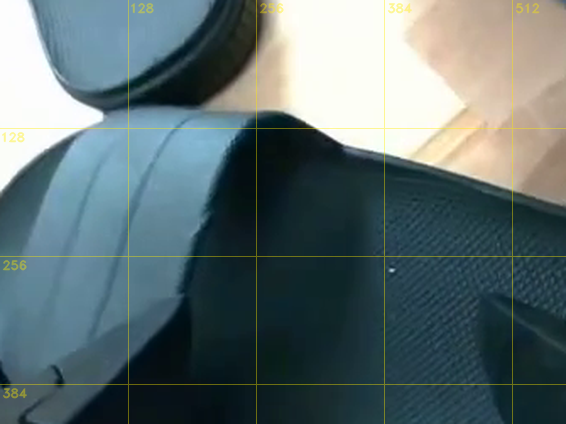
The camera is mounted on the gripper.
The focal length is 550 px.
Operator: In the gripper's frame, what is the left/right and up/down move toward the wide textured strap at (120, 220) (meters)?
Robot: Left: 0.051 m and up: 0.014 m
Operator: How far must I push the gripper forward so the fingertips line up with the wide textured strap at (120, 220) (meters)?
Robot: ~0.023 m
